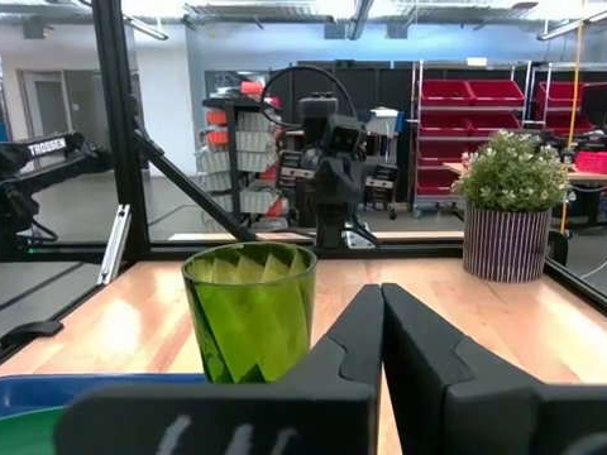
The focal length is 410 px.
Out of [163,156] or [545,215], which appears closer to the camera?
[545,215]

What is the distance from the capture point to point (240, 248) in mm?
318

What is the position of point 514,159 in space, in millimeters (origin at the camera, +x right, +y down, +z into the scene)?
(313, -100, 581)

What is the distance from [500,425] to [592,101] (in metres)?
4.348

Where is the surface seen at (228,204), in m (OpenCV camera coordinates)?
(-0.491, -0.155, 2.780)

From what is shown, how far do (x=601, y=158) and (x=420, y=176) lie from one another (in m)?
1.737

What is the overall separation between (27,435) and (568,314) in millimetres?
592

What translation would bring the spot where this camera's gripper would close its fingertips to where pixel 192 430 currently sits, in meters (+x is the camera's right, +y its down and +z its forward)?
(-0.030, -0.001, -0.071)

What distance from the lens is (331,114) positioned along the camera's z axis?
0.624 m

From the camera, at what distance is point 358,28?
5.057m

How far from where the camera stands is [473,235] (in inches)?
25.48

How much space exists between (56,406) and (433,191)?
12.843 ft

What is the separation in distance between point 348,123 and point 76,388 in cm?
44.8

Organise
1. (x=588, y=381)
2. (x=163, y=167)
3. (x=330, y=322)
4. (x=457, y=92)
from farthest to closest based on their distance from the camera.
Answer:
(x=457, y=92) > (x=163, y=167) > (x=330, y=322) > (x=588, y=381)

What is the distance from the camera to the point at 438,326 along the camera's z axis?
0.247ft

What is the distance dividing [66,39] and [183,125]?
61.96 inches

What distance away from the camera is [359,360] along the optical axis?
2.50 inches

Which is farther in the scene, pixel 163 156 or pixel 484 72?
pixel 484 72

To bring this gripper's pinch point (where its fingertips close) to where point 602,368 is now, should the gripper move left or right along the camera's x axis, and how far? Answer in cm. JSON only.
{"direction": "right", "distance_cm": 29.3}

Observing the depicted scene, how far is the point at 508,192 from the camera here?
57.9cm

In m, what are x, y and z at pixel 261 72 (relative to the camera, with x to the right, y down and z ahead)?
(-0.532, -2.001, 5.357)

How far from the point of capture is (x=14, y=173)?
2.489 ft

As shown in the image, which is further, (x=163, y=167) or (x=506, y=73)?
(x=506, y=73)

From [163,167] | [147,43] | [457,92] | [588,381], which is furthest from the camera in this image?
[147,43]

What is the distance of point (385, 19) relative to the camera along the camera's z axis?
505.5cm

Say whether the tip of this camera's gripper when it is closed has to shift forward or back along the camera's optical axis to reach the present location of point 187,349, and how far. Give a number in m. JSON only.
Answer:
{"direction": "forward", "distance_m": 0.367}

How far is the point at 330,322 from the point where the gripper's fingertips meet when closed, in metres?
0.430
